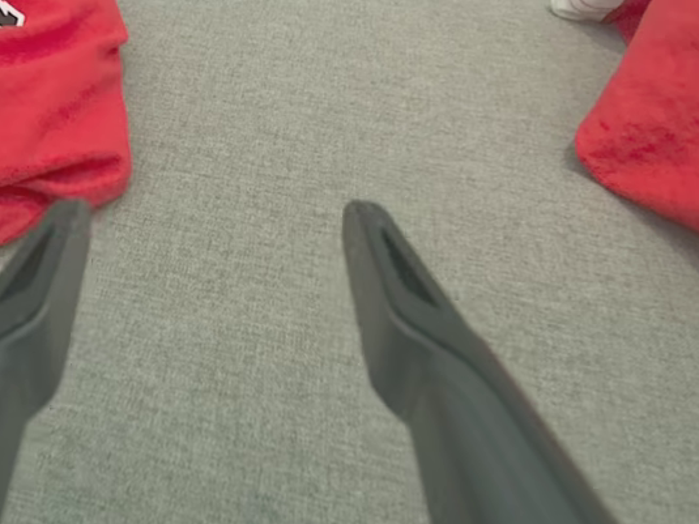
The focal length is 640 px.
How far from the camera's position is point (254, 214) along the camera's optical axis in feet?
0.69

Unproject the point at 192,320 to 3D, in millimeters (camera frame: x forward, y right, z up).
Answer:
(182, -45, -17)

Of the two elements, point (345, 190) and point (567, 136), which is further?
point (567, 136)

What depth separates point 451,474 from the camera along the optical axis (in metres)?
0.07

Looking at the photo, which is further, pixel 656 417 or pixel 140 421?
pixel 656 417

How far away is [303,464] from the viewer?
0.554 feet

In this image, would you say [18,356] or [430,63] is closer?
[18,356]

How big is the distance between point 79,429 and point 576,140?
0.20 m

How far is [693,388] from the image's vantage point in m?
0.21

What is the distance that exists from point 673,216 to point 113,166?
7.37 inches

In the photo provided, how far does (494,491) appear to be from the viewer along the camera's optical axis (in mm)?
71

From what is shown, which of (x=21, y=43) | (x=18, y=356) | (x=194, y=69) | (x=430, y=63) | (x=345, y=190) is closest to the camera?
(x=18, y=356)

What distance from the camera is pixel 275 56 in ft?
0.90

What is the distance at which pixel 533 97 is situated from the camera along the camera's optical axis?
0.29 meters

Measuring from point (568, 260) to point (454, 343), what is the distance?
0.515ft

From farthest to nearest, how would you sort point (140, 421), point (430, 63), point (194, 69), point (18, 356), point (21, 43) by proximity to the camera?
point (430, 63)
point (194, 69)
point (21, 43)
point (140, 421)
point (18, 356)

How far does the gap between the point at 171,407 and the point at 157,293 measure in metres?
0.04

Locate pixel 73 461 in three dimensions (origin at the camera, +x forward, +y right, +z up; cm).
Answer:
(15.4, -6.8, -5.1)

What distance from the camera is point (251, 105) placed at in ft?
0.81

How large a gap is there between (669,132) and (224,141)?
15.3cm

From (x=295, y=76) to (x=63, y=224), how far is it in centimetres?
19.2

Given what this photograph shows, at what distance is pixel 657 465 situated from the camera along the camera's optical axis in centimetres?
19.2

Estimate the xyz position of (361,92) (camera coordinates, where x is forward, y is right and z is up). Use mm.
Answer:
(267, 5, 70)
